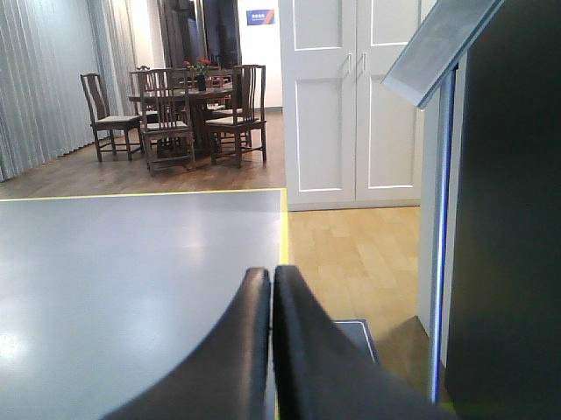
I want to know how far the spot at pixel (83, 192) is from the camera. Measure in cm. About 349.8 cm
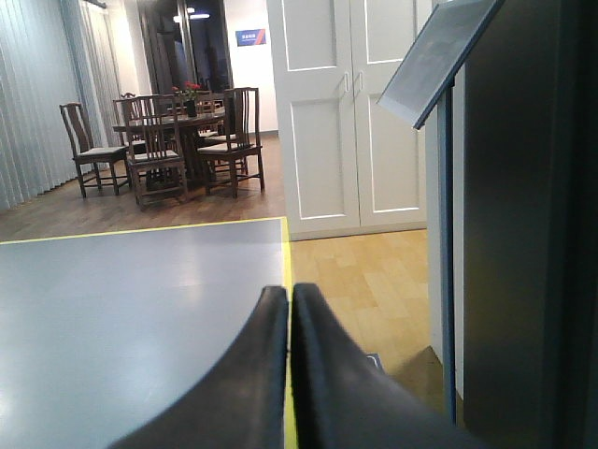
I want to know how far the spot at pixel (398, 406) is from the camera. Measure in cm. About 6.6 cm
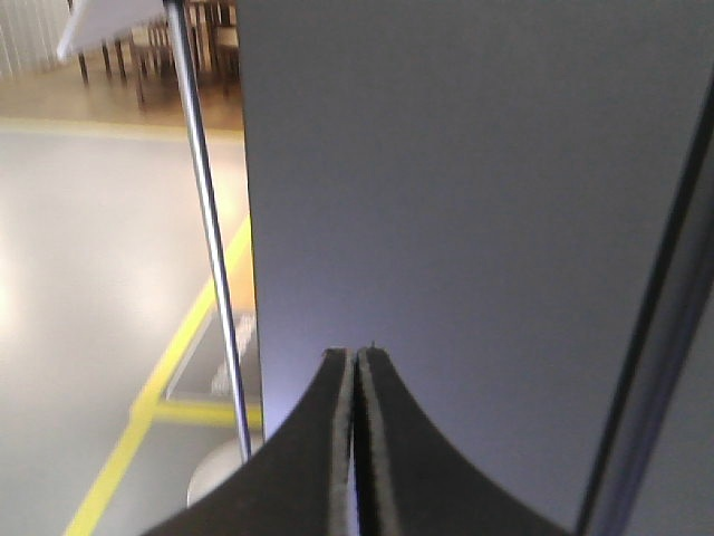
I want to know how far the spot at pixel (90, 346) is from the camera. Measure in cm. About 168.2 cm
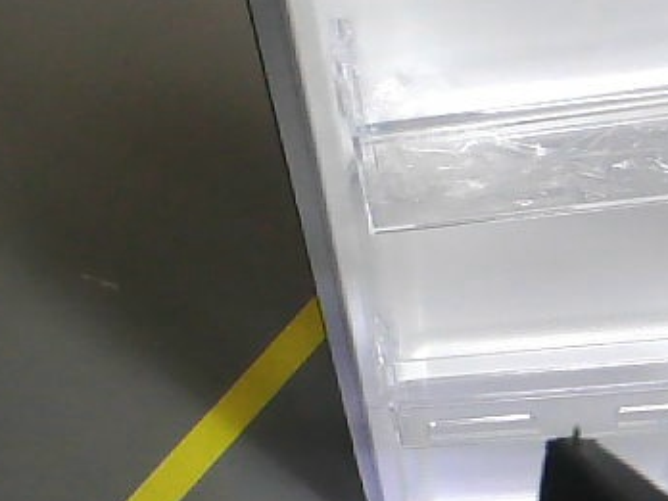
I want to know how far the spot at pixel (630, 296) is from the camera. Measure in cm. About 68.7 cm
